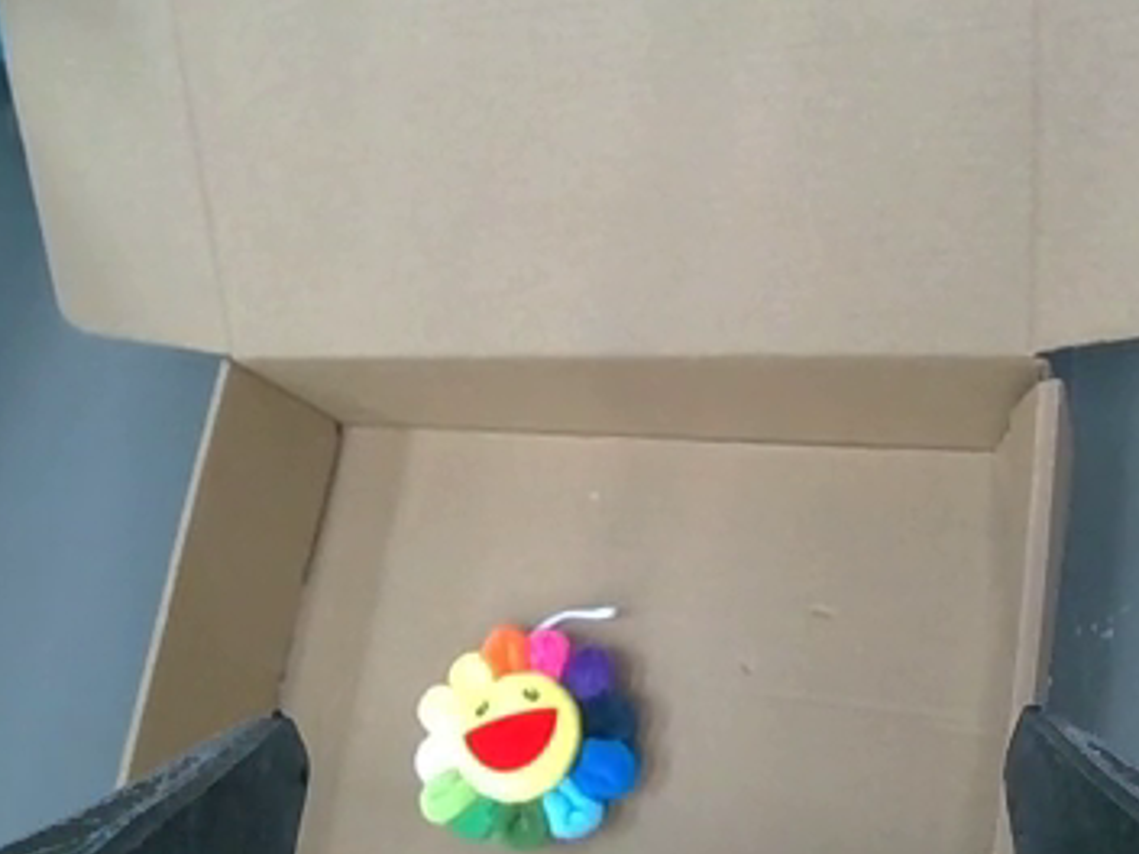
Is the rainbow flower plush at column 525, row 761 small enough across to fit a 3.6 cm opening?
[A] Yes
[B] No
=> [B]
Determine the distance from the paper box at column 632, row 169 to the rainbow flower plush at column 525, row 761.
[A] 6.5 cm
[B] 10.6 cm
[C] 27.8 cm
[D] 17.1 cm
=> [D]
